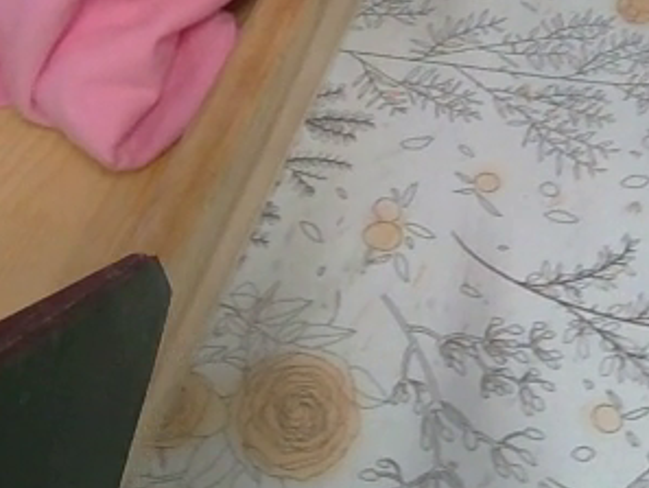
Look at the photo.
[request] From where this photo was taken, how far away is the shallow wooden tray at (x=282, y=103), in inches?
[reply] 10.9 inches, roughly.
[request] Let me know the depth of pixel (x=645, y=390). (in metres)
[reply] Depth: 0.262 metres.
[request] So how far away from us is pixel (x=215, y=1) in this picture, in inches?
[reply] About 11.4 inches from the camera.
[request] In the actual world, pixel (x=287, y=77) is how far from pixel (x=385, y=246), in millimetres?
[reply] Somewhere around 65 millimetres.
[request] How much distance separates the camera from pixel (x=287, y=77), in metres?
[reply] It's about 0.272 metres away.
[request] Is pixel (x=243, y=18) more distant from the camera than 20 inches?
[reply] no
